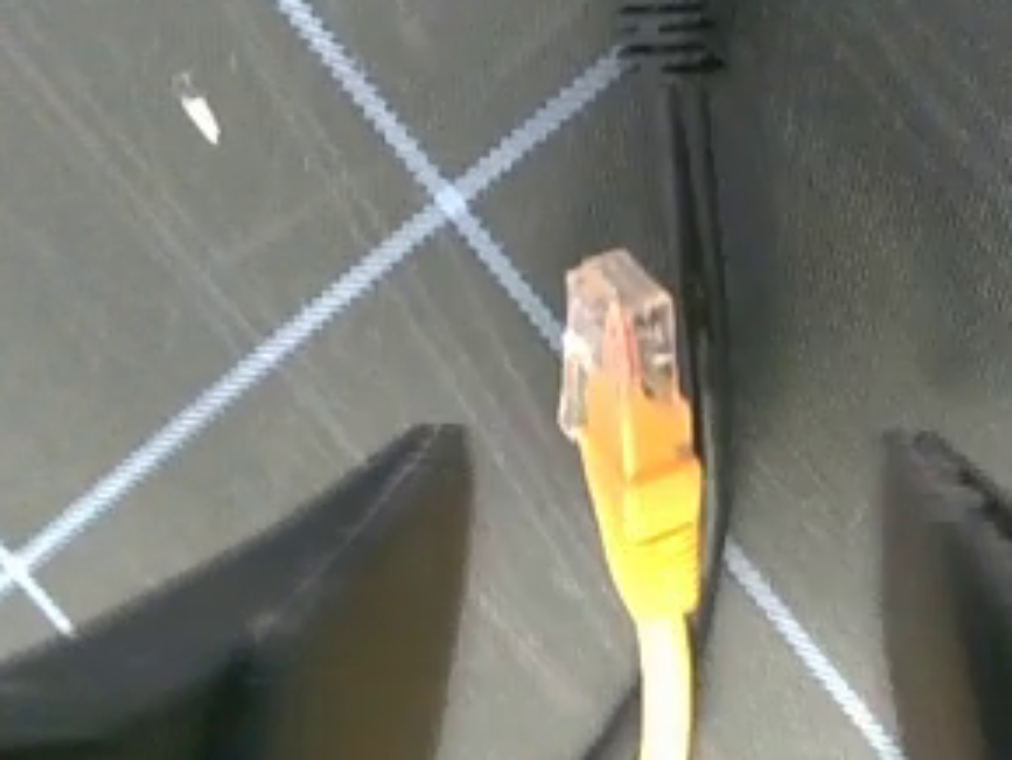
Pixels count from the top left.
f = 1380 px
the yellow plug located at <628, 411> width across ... 0.5 inches.
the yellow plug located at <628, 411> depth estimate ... 5.6 inches.
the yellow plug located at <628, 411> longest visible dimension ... 1.7 inches.
